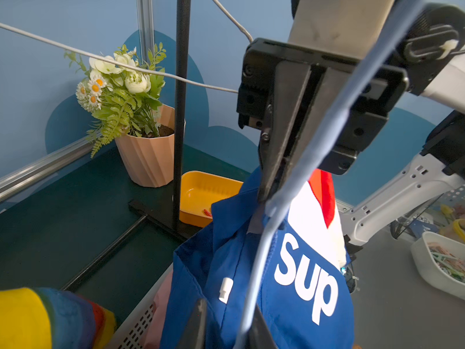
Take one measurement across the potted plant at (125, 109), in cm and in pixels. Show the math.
True size ~ 30.7 cm
Opposite edges: (114, 64), (146, 186)
Size in pixels = sqrt((146 - 114)**2 + (186 - 64)**2) = 126 px
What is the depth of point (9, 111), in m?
0.425
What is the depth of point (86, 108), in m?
0.404
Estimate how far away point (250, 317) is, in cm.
7.8
